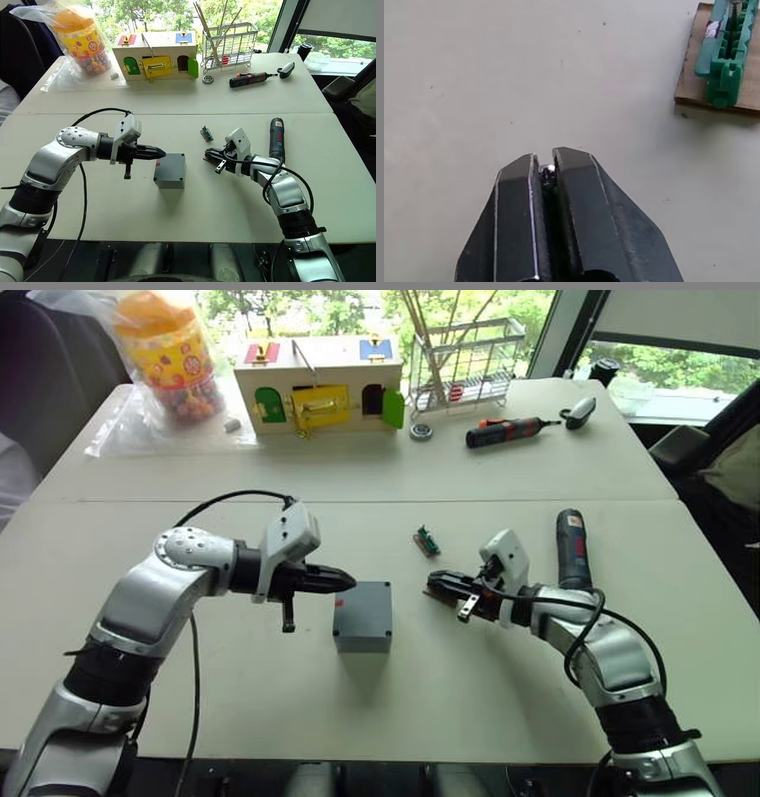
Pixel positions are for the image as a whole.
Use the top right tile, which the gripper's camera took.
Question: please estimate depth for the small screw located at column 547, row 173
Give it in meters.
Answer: 0.093 m

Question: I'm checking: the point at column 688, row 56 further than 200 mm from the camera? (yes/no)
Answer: No

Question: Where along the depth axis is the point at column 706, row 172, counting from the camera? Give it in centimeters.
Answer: 13.0 cm

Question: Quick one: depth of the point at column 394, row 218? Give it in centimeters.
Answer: 13.0 cm

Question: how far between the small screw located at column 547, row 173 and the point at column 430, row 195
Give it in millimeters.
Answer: 57 mm

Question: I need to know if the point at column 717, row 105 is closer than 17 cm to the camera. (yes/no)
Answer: Yes

